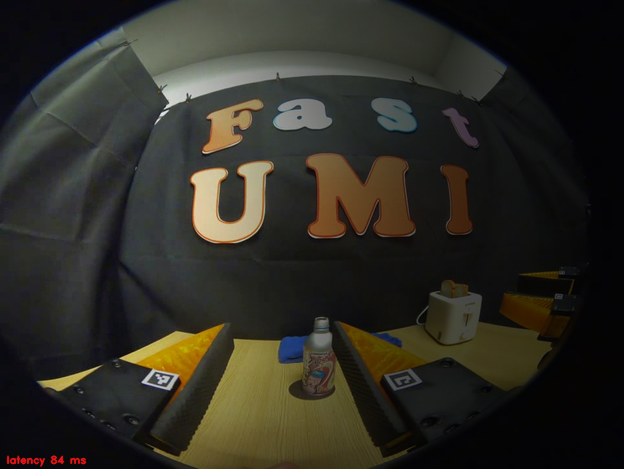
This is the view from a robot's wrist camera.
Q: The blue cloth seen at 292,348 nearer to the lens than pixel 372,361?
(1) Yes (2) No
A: (2)
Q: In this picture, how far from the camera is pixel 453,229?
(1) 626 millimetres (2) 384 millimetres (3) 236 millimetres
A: (1)
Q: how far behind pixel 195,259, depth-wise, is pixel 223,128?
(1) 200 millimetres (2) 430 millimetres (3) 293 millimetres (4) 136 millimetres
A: (4)
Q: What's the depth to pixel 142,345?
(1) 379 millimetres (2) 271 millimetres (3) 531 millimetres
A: (3)
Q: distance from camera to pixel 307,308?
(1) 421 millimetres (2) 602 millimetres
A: (2)
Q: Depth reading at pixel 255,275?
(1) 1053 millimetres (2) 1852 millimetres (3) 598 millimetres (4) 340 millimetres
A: (3)
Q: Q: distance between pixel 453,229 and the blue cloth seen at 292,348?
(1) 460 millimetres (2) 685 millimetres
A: (2)
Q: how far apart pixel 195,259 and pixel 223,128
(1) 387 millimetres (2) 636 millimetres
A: (2)
